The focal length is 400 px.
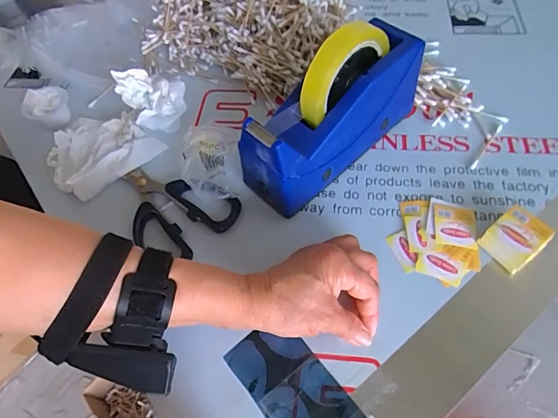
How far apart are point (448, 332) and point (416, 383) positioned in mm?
54

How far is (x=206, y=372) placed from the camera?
0.333 meters

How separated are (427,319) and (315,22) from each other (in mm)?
353

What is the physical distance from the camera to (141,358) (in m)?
0.278

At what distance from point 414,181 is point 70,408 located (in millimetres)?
743

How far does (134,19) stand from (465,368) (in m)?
0.617

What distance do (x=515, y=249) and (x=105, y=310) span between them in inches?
13.10

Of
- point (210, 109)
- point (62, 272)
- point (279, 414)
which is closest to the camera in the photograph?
point (62, 272)

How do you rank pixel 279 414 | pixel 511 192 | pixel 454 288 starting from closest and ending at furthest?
pixel 279 414 → pixel 454 288 → pixel 511 192

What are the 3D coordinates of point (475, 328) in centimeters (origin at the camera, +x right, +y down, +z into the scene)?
(16.8, 10.2, 33.6)

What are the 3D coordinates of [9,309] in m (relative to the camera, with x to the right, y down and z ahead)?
(-0.162, 0.061, 0.242)

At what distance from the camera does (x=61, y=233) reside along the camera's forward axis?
0.859 ft

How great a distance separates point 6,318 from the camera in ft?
0.807

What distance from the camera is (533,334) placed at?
29.40 inches

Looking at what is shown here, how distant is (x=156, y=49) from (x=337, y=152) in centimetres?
32.8

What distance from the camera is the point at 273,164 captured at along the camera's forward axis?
347mm

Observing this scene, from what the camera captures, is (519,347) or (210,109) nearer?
(210,109)

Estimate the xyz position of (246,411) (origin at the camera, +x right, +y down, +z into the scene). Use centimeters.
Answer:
(-2.6, 15.9, 31.3)

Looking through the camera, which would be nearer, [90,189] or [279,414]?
[279,414]

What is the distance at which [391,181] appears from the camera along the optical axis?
1.365 feet

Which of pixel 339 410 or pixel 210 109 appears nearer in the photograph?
pixel 339 410

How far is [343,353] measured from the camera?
1.082ft

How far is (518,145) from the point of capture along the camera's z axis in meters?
0.427
